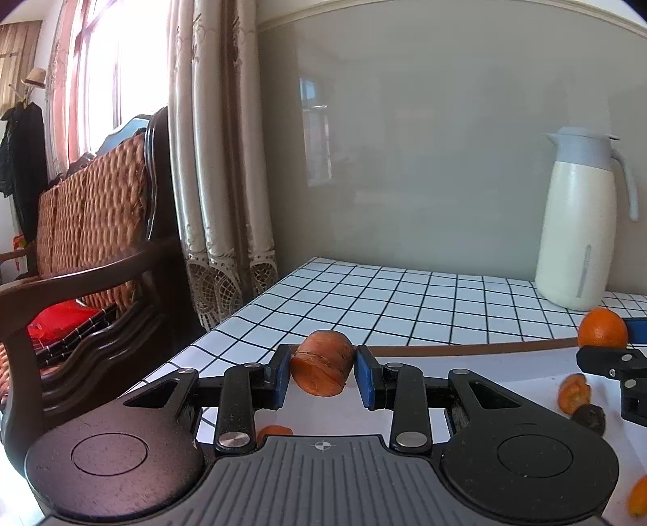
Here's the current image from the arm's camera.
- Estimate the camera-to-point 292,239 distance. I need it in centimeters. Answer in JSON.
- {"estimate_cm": 65.9}
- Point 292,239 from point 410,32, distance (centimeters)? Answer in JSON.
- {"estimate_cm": 50.4}
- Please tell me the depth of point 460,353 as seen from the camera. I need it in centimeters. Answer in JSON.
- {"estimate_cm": 23.8}
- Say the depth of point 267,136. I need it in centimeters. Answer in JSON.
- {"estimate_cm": 59.9}
